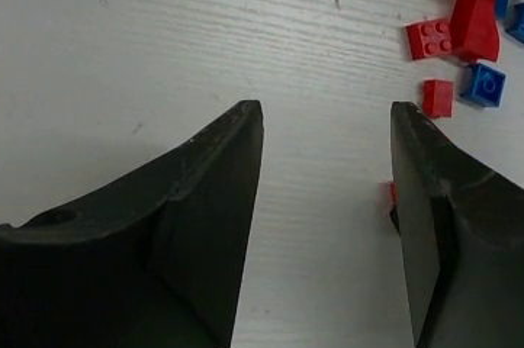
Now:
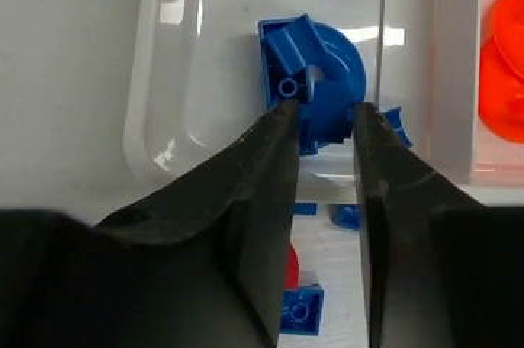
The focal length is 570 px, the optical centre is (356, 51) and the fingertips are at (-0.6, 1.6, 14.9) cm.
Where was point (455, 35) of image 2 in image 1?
out of view
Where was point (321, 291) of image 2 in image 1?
[503, 75]
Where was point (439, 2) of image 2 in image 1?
out of view
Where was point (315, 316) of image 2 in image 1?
[499, 92]
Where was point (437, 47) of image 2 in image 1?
out of view
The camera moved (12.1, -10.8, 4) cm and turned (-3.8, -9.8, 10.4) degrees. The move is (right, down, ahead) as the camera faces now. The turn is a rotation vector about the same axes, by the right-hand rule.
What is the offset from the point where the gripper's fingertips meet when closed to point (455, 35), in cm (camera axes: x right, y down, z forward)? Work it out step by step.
Match in image 1: out of view, so can't triangulate
Estimated depth ~ 20.7 cm
Right of the camera = (x - centre x) * depth / focal length = (455 - 356) * 20.7 / 570 = 3.6 cm
Down from the camera = (y - centre y) * depth / focal length = (35 - 51) * 20.7 / 570 = -0.6 cm
From the fingertips = (right, down, depth) - fingertips = (3.6, -0.6, 20.7) - (-0.6, 1.6, 14.9) = (4.2, -2.2, 5.8) cm
Would closing now pinch that exact spot? no
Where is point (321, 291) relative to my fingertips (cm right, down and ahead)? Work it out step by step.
Match in image 1: (503, 75)
Lens distortion: small
Corrected for the turn = (503, 75) rotated by (3.8, 9.8, -10.4) degrees = (611, 0)
Disparity in y = 0 - 291 = -291 px
Pixels from centre = 0 - 51 = -51 px
Depth = (focal length * move down - pixels from centre * move ahead) / disparity = (570 * (-10.8) - (-51) * 4) / (-291) = (-6156 - (-204)) / (-291) = -5952 / (-291) = 20.5 cm
Right of the camera = (x - centre x) * depth / focal length = (321 - 356) * 20.5 / 570 = -1.3 cm
Down from the camera = (y - centre y) * depth / focal length = (291 - 51) * 20.5 / 570 = 8.6 cm
From the fingertips = (right, down, depth) - fingertips = (-1.3, 8.6, 20.5) - (-0.6, 1.6, 14.9) = (-0.7, 7.0, 5.6) cm
Would closing now pinch that exact spot? no
